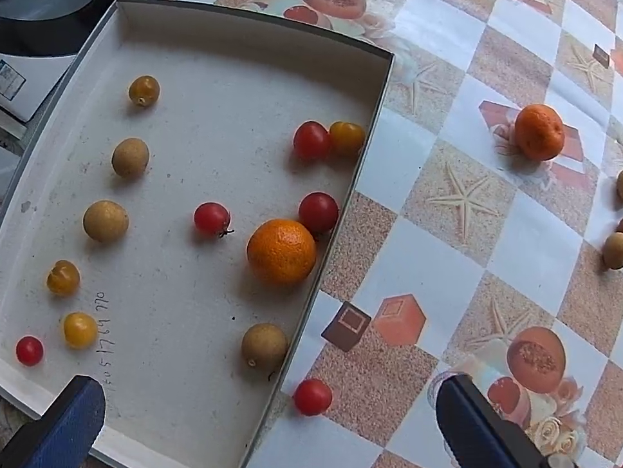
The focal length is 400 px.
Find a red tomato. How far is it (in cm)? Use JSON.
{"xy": [319, 212], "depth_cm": 21.3}
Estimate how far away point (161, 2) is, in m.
0.23
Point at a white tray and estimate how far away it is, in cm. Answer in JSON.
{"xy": [176, 299], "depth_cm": 23.1}
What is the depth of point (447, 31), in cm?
24.2
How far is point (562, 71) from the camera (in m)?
0.23
